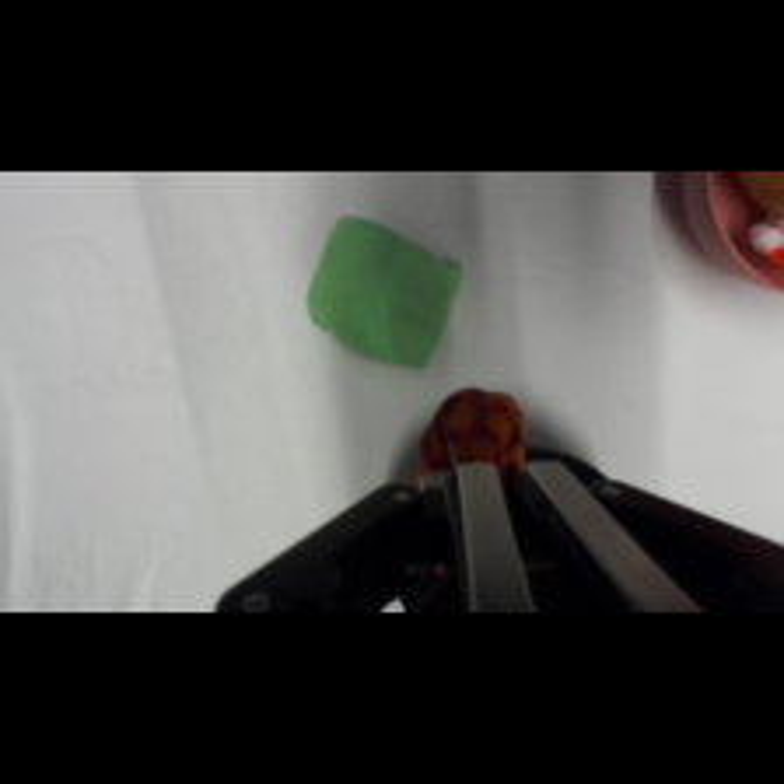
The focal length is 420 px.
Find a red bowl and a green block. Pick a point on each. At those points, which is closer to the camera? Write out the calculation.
Red bowl: pixel (712, 190), depth ≈ 24.4 cm
Green block: pixel (379, 292), depth ≈ 28.9 cm
Comparison: 24.4 < 28.9
Closer to the camera: red bowl
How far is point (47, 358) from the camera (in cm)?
33.5
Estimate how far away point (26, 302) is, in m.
0.325
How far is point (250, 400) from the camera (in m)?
0.340
